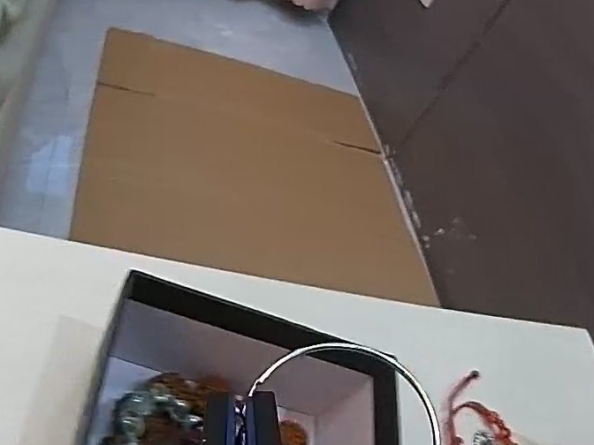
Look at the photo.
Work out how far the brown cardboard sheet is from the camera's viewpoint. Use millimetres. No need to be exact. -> 998
